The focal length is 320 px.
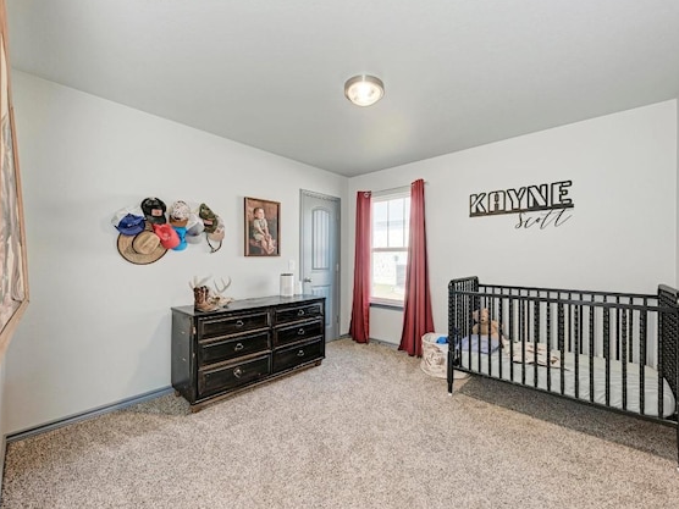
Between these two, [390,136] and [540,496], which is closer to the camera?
[540,496]

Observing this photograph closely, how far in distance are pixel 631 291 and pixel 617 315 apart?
681mm

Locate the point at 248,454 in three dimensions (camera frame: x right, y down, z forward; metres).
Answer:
(-0.53, 1.19, 1.95)

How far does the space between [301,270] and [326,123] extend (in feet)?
5.88

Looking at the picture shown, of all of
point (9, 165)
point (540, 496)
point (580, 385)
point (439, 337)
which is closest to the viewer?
point (9, 165)

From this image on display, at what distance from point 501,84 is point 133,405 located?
3580 mm

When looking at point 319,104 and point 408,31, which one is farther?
point 319,104

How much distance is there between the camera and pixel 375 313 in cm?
435

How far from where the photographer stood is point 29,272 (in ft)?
7.19

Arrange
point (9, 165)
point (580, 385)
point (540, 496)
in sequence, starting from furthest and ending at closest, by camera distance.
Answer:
point (580, 385) → point (540, 496) → point (9, 165)

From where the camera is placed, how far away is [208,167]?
3083 millimetres

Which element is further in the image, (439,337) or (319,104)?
(439,337)

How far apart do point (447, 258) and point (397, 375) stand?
1.41 m

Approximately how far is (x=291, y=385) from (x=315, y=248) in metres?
1.76

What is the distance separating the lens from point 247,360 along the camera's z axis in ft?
9.16

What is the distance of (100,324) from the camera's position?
2.47 meters

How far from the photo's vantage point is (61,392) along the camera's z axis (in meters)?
2.31

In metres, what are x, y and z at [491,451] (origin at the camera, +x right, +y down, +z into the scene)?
(0.91, 1.18, 1.92)

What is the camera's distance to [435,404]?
2.51m

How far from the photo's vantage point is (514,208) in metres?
3.13

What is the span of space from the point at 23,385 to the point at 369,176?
381 cm

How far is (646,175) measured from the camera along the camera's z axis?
2.43 meters

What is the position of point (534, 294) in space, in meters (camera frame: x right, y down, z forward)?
(1.83, 0.38, 2.98)
